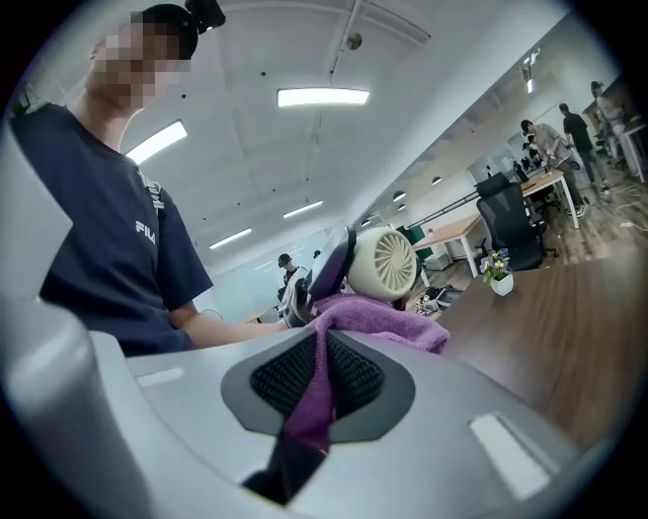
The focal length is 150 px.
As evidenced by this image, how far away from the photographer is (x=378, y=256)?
12.4cm

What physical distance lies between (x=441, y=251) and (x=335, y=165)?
3708 mm

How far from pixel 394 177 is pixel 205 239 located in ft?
18.93

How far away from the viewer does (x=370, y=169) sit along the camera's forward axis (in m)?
3.69

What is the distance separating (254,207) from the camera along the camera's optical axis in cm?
417.9

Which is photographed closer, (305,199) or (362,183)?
(362,183)

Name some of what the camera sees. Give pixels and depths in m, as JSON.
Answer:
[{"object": "fan", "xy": [387, 262], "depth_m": 0.125}, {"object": "cloth", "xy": [377, 316], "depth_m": 0.116}]

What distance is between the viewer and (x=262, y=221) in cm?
516.9

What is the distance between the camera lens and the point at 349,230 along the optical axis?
12.1 centimetres

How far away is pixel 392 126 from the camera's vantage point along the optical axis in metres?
2.45

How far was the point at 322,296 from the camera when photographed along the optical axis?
142 mm

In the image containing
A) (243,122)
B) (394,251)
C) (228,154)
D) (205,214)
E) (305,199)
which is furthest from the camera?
(305,199)

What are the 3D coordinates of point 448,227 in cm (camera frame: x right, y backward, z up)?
(202.7, -208.9, 42.6)

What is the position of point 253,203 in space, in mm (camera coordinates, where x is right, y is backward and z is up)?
(-2081, -4161, 1485)

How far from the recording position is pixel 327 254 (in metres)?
0.13

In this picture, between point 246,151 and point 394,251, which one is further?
point 246,151

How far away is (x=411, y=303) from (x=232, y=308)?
4.97 meters

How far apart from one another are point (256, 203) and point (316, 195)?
87.70 inches
